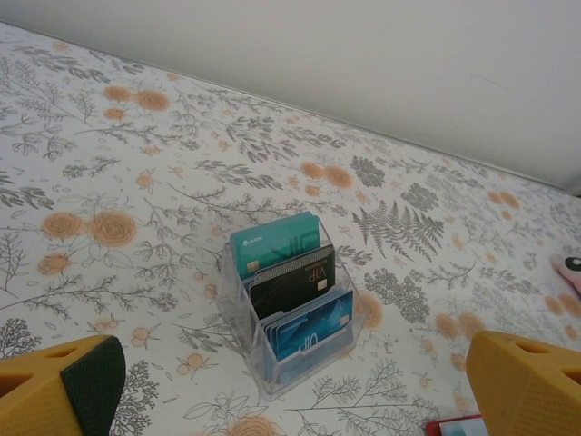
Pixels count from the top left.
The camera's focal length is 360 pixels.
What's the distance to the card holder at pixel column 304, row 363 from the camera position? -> 29.1cm
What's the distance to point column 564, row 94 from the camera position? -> 62.9cm
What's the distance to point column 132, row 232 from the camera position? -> 33.4cm
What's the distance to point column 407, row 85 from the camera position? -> 60.4cm
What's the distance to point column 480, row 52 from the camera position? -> 56.4cm
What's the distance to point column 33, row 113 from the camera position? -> 37.5cm
